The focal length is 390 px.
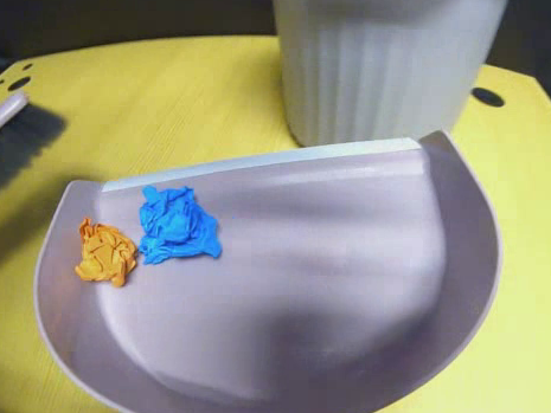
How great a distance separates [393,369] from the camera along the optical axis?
5.06 inches

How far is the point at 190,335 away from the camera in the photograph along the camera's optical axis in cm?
15.7

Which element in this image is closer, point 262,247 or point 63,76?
point 262,247

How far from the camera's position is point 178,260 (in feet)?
0.594

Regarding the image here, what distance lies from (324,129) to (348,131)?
1.7 centimetres

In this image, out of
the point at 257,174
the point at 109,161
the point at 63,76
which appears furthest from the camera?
the point at 63,76

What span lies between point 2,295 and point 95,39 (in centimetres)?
43.5

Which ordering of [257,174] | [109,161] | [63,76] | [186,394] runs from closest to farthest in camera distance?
[186,394] < [257,174] < [109,161] < [63,76]

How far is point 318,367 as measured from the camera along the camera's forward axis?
0.142 m

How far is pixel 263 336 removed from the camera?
0.154 meters

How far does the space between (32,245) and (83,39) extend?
403 millimetres

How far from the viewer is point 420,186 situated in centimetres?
18.0

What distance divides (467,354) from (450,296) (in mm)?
53

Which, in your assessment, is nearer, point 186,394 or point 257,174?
point 186,394

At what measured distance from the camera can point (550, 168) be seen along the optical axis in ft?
0.830

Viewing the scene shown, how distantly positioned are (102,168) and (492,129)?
324 mm

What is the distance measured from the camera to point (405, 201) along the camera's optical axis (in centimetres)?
17.8

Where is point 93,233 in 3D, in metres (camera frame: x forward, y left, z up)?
(0.183, 0.096, -0.014)

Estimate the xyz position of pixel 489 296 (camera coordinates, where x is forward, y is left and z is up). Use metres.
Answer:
(0.118, -0.078, -0.034)

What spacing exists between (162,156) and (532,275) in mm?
273

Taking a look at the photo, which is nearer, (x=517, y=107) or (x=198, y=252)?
(x=198, y=252)

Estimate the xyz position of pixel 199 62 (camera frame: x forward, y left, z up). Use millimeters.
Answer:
(386, 80, 183)

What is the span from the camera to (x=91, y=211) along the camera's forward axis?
0.624 ft
